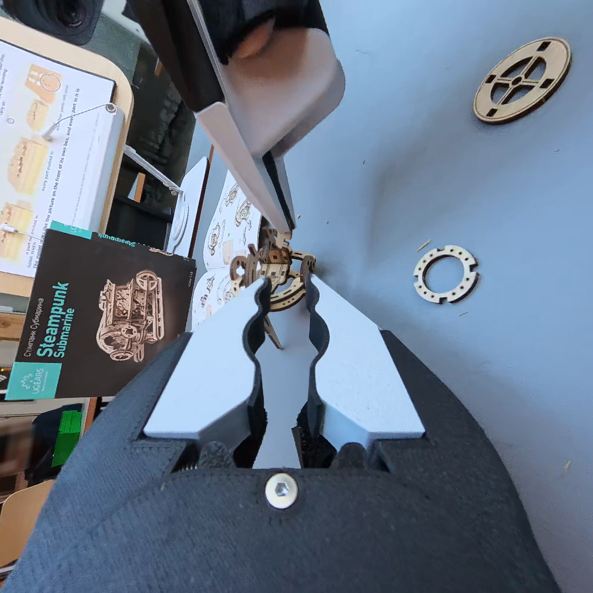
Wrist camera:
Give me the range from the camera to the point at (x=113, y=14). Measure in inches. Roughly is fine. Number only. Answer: 133
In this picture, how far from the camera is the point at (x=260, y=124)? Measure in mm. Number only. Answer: 118
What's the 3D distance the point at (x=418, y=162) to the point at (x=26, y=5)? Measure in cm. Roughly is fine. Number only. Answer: 20
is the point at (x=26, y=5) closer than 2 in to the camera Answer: no
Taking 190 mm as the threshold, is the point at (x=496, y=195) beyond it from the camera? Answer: no
